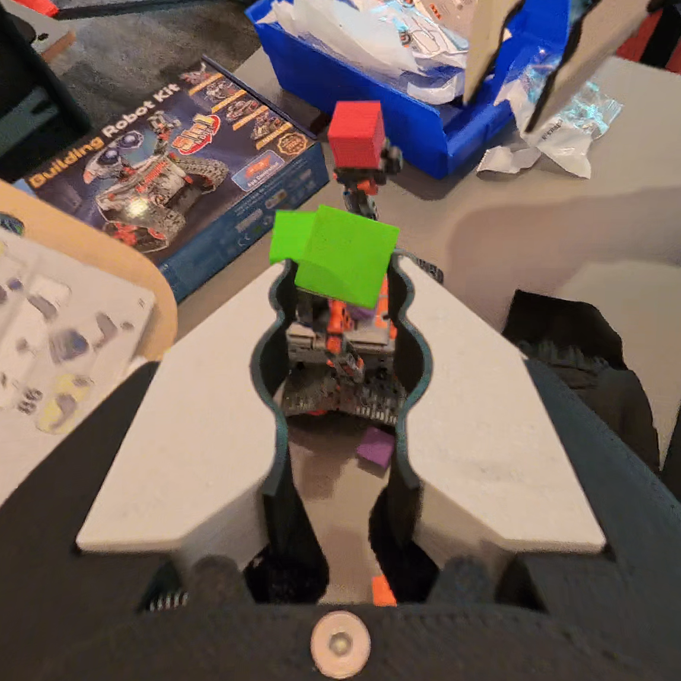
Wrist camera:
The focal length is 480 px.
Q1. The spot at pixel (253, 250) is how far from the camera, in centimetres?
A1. 51.5 centimetres

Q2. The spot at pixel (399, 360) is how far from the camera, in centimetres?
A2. 10.8 centimetres

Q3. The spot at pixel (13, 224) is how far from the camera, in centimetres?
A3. 26.2 centimetres

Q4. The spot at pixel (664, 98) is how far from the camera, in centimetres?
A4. 52.1 centimetres

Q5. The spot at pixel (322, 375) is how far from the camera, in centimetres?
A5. 37.0 centimetres

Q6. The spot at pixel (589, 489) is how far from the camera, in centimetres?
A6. 7.0 centimetres

